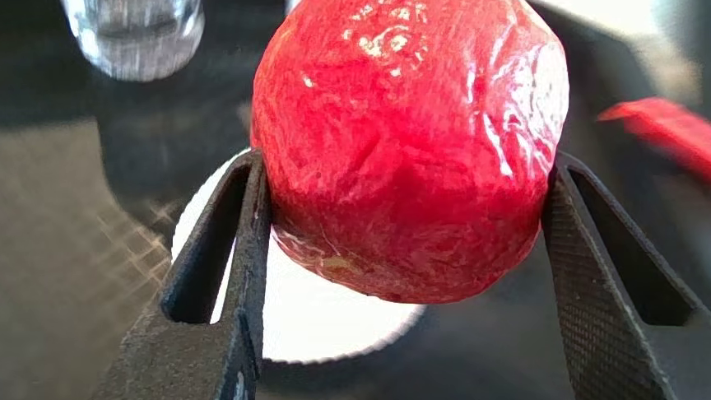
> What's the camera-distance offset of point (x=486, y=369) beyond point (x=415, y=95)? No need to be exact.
5 in
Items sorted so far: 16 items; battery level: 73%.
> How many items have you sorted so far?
I have sorted 16 items so far.
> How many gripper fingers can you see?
I can see two gripper fingers.
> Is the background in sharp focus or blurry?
The background is blurry.
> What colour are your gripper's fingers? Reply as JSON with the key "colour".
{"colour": "black"}
